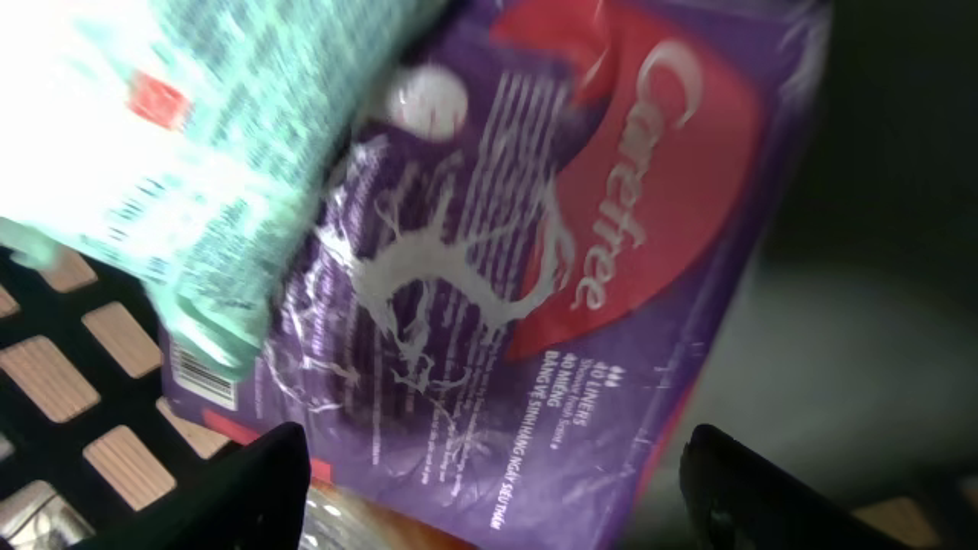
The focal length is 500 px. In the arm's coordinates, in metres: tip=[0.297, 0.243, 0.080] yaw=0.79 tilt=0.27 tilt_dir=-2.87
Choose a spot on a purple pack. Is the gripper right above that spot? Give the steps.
Purple pack: at (566, 170)
Where the gripper would land: (489, 449)
Error right in the picture ≈ 0.012 m
Error up in the picture ≈ 0.054 m
Picture right, in the arm's axes = (cos(yaw), sin(yaw)) = (cos(0.79), sin(0.79)) = (0.704, 0.710)
Picture up, in the arm's axes = (-sin(yaw), cos(yaw)) = (-0.710, 0.704)
Move = error right · picture right + error up · picture up = 0.012 · (0.704, 0.710) + 0.054 · (-0.710, 0.704) = (-0.030, 0.047) m
Goal = tip + move = (0.297, 0.243) + (-0.030, 0.047) = (0.267, 0.290) m
Length of the move = √((-0.030)² + 0.047²) = 0.056 m
Lined up (within 0.02 m)? 0.056 ≥ 0.02, so no
